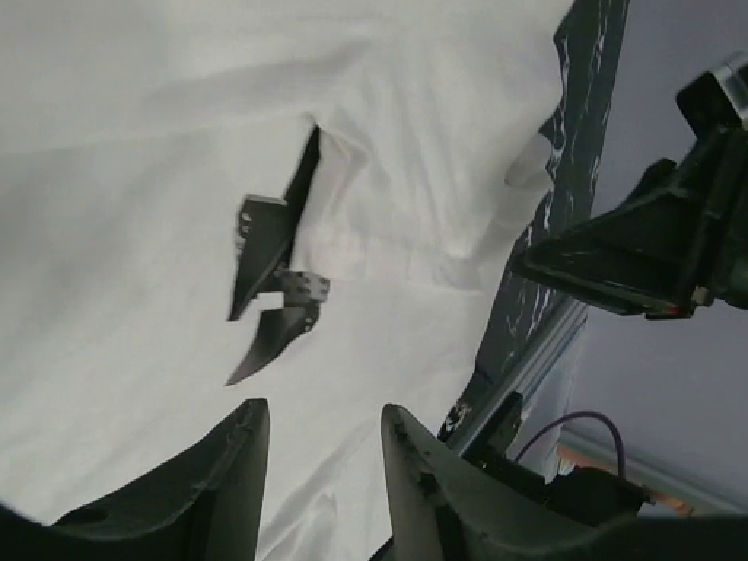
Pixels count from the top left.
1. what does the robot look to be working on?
It looks to be handling white cloth, possibly folding or spreading it, though one frame can't confirm which.
2. How far are the pincers' tips from the point at pixel column 83, row 277?
The point at pixel column 83, row 277 is located 8.5 cm from the end effector's fingertips.
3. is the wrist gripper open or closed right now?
It's open, with a clear gap between the two fingers.
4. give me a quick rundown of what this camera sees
A large piece of white fabric covers most of a surface with a dark, white-veined edge, and part of the fabric is folded over. Two dark gripper fingers come in from the bottom, and another black device reaches in from the right. A dark, pointed shape shows against the cloth near the middle, and there's a pale floor or wall and a cable off to the right.
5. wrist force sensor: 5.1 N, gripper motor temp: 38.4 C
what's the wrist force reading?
5.1 N
